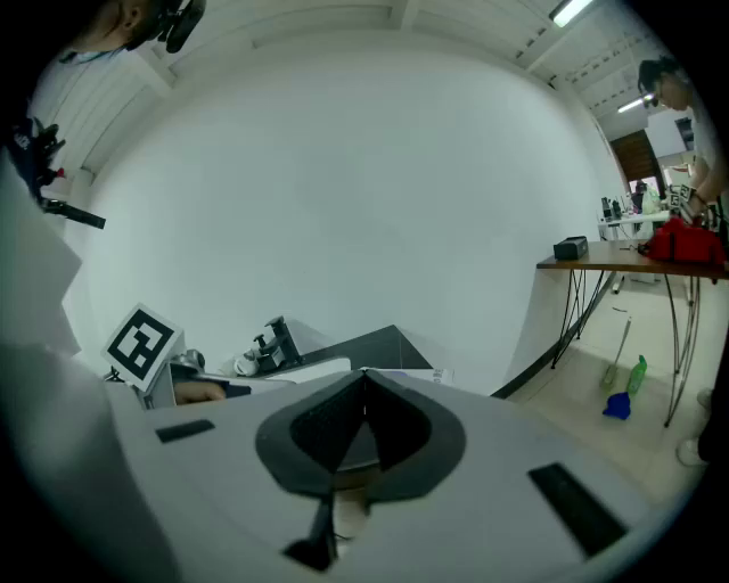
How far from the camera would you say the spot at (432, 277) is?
656 mm
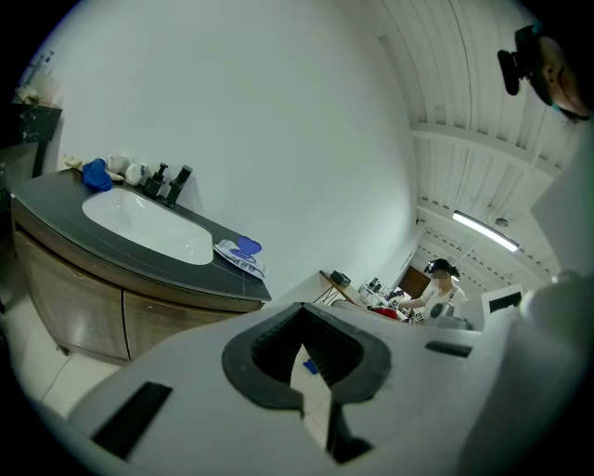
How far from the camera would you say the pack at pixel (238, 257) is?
464 mm
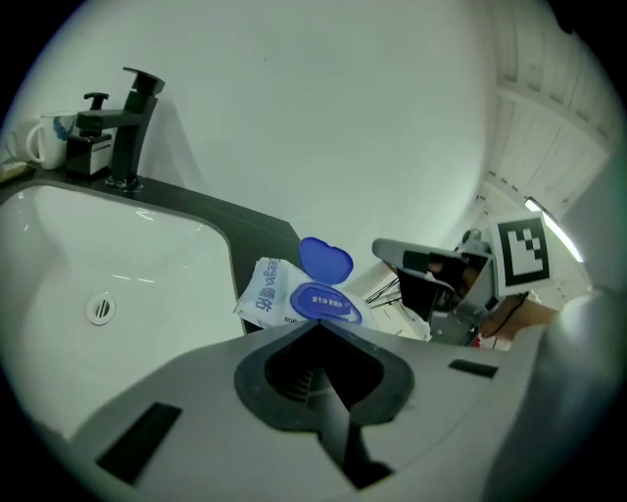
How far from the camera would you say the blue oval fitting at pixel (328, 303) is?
194 mm
